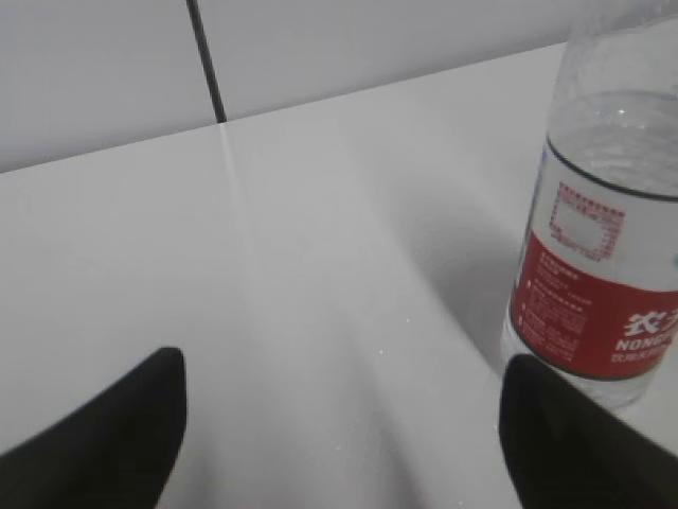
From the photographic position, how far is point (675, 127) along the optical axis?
0.467 ft

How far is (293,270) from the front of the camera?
0.30 m

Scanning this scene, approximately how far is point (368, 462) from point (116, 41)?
0.35 m

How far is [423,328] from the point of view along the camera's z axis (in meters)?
0.26

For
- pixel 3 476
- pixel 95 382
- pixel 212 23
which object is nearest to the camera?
pixel 3 476

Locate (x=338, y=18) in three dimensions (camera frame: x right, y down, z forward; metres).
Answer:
(0.000, -0.183, 0.438)

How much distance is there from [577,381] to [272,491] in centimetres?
12.6

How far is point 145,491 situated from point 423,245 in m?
0.23

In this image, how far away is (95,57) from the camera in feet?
1.31

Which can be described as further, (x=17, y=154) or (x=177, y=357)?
(x=17, y=154)

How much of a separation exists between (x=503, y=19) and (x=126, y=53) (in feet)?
1.11

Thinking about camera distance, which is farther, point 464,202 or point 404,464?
point 464,202

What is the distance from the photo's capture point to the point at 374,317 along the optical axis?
271mm

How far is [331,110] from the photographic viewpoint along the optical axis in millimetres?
450

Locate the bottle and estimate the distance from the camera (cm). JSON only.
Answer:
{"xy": [604, 264], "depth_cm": 16.5}

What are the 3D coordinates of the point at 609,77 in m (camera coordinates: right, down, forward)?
(0.076, -0.045, 0.148)

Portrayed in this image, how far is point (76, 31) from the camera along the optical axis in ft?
1.26

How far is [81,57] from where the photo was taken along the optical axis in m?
0.40
